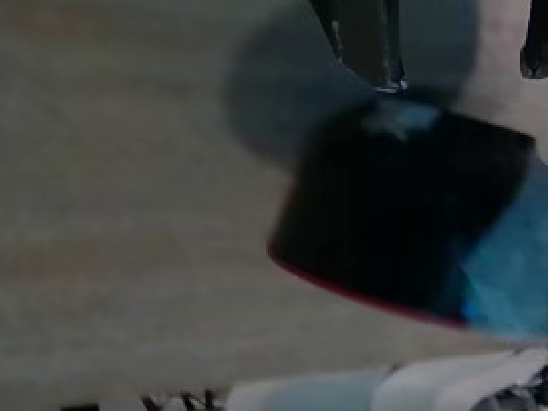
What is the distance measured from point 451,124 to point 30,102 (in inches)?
5.18

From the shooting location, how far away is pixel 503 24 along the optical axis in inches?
10.34

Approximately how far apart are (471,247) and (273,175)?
101 mm

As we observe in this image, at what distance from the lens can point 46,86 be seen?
23.6 centimetres

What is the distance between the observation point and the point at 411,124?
0.864ft

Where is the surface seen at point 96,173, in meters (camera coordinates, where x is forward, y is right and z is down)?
(0.293, -0.062, -0.012)

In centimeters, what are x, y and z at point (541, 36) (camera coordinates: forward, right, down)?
(9.5, 3.4, -2.1)

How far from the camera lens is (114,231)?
34.6cm

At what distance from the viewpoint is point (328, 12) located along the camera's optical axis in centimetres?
8.6

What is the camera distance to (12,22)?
20.8 cm

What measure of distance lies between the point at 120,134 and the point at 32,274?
130mm

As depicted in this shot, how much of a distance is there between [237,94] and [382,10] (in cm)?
17.6

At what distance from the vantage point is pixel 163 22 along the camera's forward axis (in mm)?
218

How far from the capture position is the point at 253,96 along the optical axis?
262mm

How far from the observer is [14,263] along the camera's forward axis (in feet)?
1.17

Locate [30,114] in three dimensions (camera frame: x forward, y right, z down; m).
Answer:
(0.248, -0.071, -0.028)
